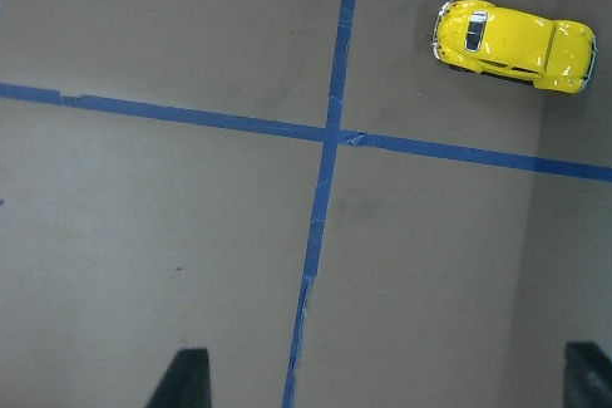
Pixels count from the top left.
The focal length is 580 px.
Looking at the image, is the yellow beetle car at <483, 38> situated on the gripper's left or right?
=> right
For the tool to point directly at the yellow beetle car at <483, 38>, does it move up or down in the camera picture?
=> up
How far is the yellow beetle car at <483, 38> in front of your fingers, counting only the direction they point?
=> 23.2 centimetres
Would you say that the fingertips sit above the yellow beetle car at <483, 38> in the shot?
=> no
